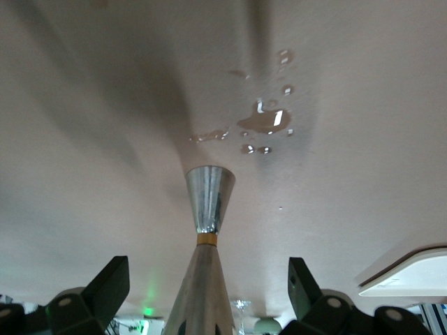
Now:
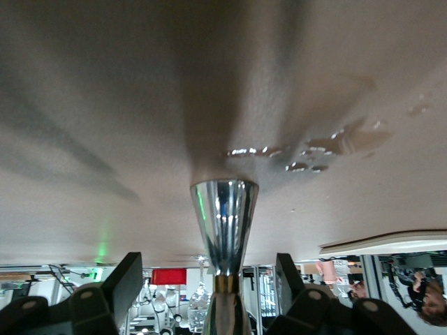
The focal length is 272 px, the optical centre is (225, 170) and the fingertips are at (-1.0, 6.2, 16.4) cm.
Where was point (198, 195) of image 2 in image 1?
[189, 183]
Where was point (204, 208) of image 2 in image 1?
[193, 191]
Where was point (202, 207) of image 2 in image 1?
[192, 192]
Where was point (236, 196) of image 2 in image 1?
[211, 174]
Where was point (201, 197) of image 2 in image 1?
[191, 183]
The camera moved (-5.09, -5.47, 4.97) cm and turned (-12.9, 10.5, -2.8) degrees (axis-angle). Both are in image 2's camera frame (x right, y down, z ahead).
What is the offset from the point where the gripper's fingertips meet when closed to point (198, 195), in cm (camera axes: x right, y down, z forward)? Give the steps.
Same point in image 1: (189, 183)
Lens distortion: small
Without the rotation = (189, 183) rotated by (12.9, -10.5, 2.8) degrees = (136, 117)
Disparity in y = 117 - 195 = -78 px
Pixels from centre = 117 - 170 = -53 px
Depth = (focal length * move down - pixels from centre * move ahead) / disparity = (272 * (-5.47) - (-53) * 4.97) / (-78) = (-1487.84 - (-263.41)) / (-78) = -1224.43 / (-78) = 15.7 cm
Right of the camera = (x - centre x) * depth / focal length = (198 - 225) * 15.7 / 272 = -1.6 cm
Down from the camera = (y - centre y) * depth / focal length = (195 - 170) * 15.7 / 272 = 1.4 cm
Offset = (right, down, depth) - fingertips = (-1.6, 1.4, 15.7) - (-1.0, 6.2, 16.4) = (-0.6, -4.8, -0.7) cm
Would closing now pinch that exact spot? no
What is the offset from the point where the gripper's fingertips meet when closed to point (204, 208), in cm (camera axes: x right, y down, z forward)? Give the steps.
Same point in image 1: (193, 191)
Lens distortion: small
Without the rotation = (193, 191) rotated by (12.9, -10.5, 2.8) degrees = (141, 126)
Disparity in y = 126 - 208 = -82 px
Pixels from centre = 126 - 170 = -44 px
Depth = (focal length * move down - pixels from centre * move ahead) / disparity = (272 * (-5.47) - (-44) * 4.97) / (-82) = (-1487.84 - (-218.68)) / (-82) = -1269.16 / (-82) = 15.5 cm
Right of the camera = (x - centre x) * depth / focal length = (204 - 225) * 15.5 / 272 = -1.2 cm
Down from the camera = (y - centre y) * depth / focal length = (208 - 170) * 15.5 / 272 = 2.2 cm
Offset = (right, down, depth) - fingertips = (-1.2, 2.2, 15.5) - (-1.0, 6.2, 16.4) = (-0.2, -4.0, -0.9) cm
Would closing now pinch that exact spot? no
